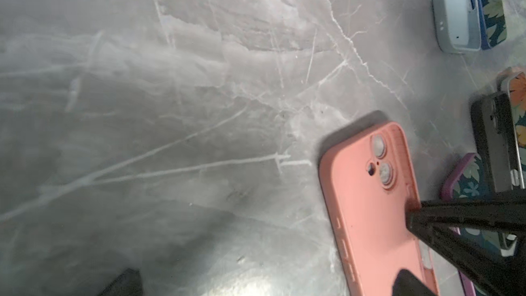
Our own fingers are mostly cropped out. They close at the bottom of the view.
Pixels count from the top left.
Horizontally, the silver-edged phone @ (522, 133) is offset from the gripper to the right.
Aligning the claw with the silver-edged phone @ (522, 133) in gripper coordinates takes 33.1 cm right and 7.0 cm down.
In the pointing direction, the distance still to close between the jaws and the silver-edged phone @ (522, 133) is 24.4 cm.
